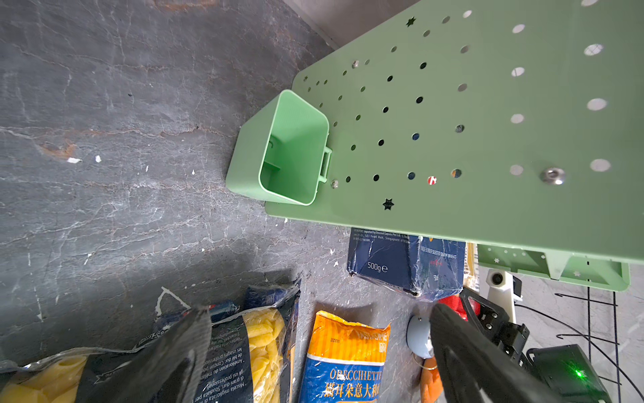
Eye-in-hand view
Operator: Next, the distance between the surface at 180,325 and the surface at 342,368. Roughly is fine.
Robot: 35cm
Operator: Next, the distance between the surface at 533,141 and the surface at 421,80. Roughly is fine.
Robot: 9cm
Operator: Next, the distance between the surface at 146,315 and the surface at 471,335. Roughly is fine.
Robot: 26cm
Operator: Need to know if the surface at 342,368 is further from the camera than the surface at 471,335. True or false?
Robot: true
